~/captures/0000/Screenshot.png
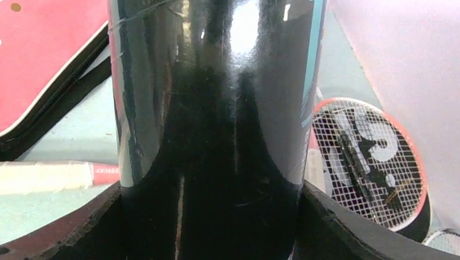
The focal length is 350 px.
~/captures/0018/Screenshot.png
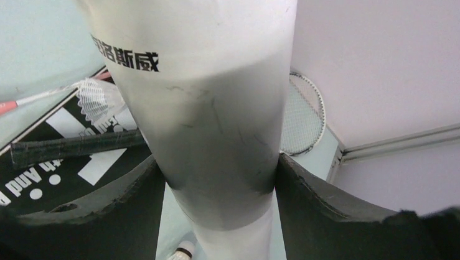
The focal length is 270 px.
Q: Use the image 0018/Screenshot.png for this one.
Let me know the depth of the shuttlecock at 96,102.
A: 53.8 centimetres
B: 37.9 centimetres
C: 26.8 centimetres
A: B
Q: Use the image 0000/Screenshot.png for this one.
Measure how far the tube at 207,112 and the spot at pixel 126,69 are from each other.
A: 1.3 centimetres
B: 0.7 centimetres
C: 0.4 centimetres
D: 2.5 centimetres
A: D
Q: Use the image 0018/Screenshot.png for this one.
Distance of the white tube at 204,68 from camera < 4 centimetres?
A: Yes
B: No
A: B
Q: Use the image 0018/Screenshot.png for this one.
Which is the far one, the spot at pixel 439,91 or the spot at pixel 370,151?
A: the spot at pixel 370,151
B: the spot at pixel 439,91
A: A
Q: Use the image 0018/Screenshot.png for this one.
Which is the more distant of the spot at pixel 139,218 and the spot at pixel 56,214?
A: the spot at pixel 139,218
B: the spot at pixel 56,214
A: A
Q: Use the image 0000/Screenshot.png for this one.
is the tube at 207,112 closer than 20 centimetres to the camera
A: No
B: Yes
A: B
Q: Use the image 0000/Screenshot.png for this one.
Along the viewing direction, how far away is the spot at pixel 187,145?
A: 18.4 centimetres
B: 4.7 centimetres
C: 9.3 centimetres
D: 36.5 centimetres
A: C
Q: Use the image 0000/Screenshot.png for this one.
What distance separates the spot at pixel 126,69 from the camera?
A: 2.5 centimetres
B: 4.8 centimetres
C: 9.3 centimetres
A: C
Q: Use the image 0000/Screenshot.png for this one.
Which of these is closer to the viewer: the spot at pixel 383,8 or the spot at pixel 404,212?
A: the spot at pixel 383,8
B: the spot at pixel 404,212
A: B
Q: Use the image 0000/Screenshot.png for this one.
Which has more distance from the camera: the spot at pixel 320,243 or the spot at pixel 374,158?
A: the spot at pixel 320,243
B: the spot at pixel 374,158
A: B
